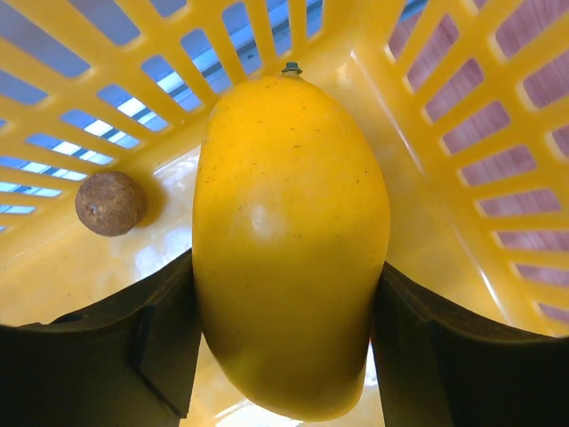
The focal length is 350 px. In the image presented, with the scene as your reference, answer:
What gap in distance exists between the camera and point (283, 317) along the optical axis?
98 mm

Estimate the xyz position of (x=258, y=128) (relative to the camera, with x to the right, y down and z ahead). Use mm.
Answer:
(-9, -25, 98)

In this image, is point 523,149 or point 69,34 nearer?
point 69,34

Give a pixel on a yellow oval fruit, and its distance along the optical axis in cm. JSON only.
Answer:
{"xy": [289, 222], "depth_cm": 9.2}

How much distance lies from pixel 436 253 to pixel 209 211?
0.337 ft

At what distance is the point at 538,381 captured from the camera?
4.9cm

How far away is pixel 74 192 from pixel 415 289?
14.4 centimetres

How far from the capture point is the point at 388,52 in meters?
0.134

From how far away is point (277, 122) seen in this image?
3.86 inches

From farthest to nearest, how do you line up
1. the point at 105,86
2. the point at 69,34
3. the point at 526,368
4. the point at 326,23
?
the point at 326,23, the point at 105,86, the point at 69,34, the point at 526,368

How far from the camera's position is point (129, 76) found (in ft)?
0.345

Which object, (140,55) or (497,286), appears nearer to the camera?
(140,55)

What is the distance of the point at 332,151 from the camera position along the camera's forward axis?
0.321ft

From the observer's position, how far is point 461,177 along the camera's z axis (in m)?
0.136

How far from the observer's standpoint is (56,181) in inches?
5.38

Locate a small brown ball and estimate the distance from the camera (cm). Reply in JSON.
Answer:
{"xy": [110, 203], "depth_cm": 13.8}

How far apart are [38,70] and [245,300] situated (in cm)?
8.0

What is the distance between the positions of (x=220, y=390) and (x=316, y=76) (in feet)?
0.492

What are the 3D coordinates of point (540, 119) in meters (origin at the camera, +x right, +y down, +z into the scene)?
(0.064, -0.025, 0.087)
